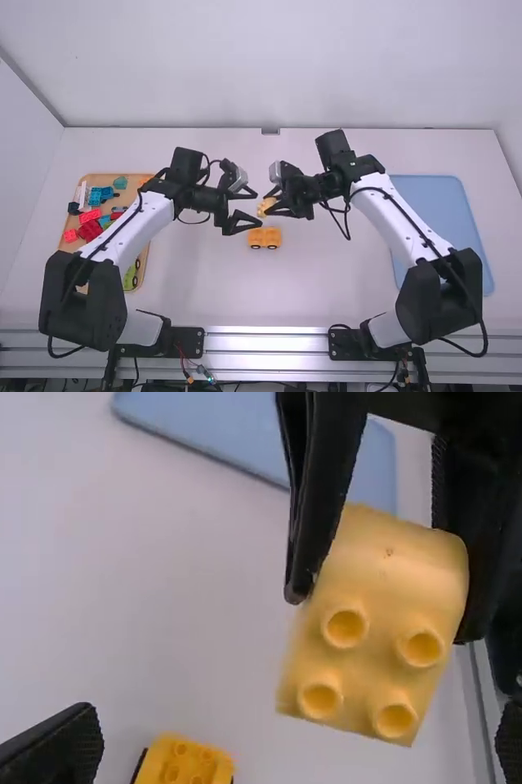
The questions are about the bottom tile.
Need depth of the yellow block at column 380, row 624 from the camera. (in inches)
About 3.1 in
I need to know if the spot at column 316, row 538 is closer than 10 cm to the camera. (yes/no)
Yes
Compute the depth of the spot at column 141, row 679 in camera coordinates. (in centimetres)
About 31.7 cm
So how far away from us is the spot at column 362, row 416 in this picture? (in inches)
About 2.9 in
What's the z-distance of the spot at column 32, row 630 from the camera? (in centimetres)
About 31.5 cm
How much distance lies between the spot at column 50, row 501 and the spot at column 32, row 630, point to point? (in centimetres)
About 13.3 cm
